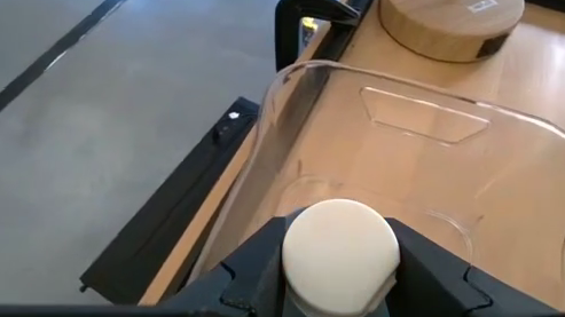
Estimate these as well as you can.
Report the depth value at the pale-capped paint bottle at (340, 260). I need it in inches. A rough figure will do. 3 in
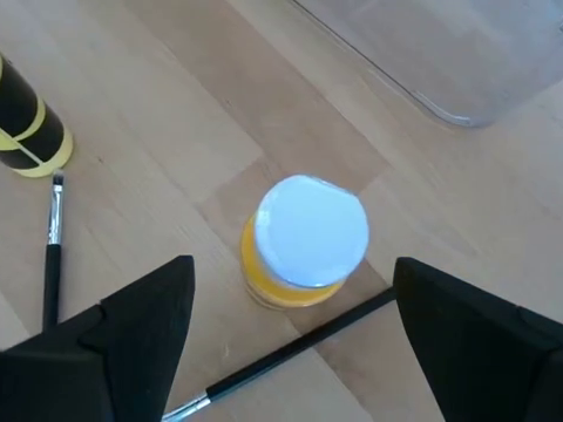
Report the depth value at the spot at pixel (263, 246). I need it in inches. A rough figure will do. 3 in
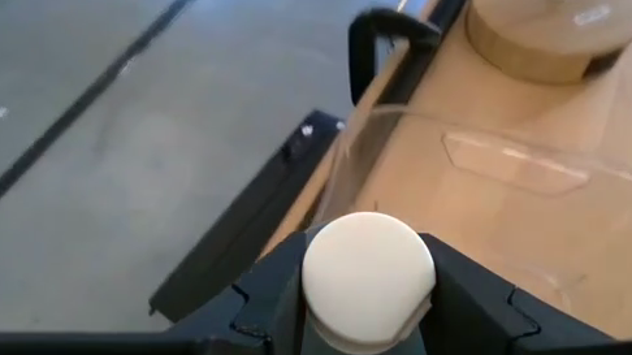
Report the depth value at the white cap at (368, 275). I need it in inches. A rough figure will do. 3 in
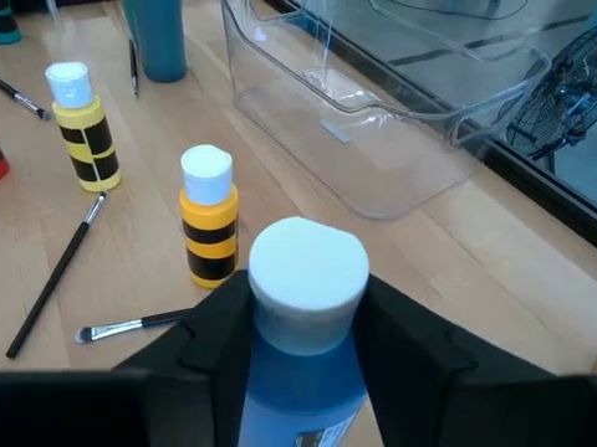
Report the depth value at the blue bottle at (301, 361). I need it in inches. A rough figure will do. 4 in
